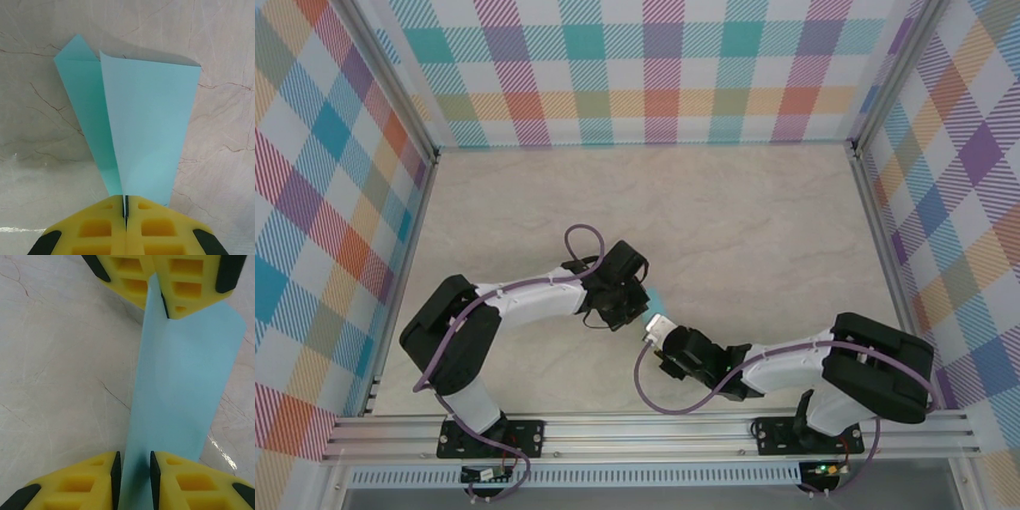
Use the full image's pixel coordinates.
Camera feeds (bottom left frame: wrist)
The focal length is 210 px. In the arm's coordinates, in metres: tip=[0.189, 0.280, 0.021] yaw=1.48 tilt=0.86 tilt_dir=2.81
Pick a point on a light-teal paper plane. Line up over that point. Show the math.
Light-teal paper plane: at (183, 377)
Spot straight below the gripper: (135, 462)
Error right in the image ≈ 0.034 m
Error up in the image ≈ 0.048 m
Image right, in the arm's axes = (cos(yaw), sin(yaw)) = (cos(1.48), sin(1.48)) = (0.091, 0.996)
Image up, in the arm's axes = (-sin(yaw), cos(yaw)) = (-0.996, 0.091)
Move = error right × image right + error up × image up = 0.034 × (0.091, 0.996) + 0.048 × (-0.996, 0.091) = (-0.045, 0.038) m
Target = tip + move = (0.189, 0.280) + (-0.045, 0.038) = (0.144, 0.318) m
Distance to move = √((-0.045)² + 0.038²) = 0.059 m
Lined up to begin with (within 0.02 m)? 0.059 ≥ 0.02, so no
